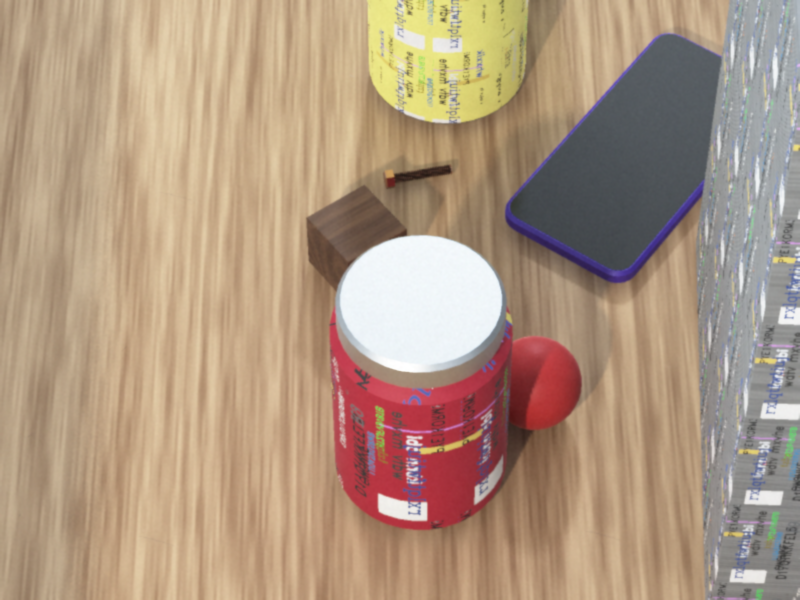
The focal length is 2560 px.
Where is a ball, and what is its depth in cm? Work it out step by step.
Position in the image: (542, 383)
Endpoints: (543, 428), (548, 338)
Size in pixels = √((548 - 543)² + (428 - 338)²) = 90 px
Physical size ≈ 3.8 cm
Distance from the camera = focal length · physical size / size in pixels = 2560 · 3.8 / 90 = 108.1 cm
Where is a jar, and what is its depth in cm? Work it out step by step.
Position in the image: (420, 381)
Endpoints: (331, 382), (509, 382)
Size in pixels = 509 - 331 = 178 px
Physical size ≈ 7.0 cm
Distance from the camera = focal length · physical size / size in pixels = 2560 · 7.0 / 178 = 100.7 cm
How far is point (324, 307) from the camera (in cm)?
113.8
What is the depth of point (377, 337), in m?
0.98
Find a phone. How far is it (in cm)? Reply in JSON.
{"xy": [626, 164], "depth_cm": 117.6}
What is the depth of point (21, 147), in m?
1.20
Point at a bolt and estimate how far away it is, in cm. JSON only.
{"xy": [414, 175], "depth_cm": 117.7}
